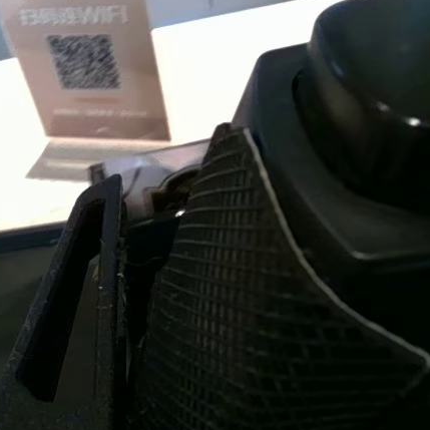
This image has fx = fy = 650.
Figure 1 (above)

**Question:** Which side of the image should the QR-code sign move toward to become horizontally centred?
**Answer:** Right

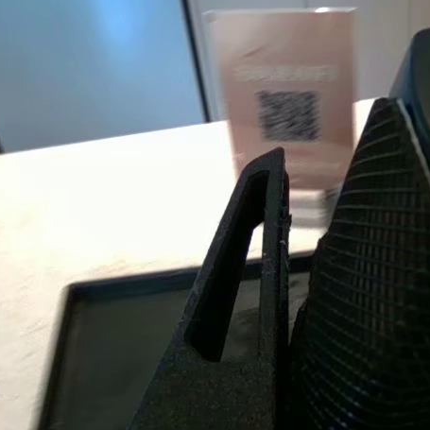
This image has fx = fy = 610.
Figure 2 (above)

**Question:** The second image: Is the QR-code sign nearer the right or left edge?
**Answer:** Right

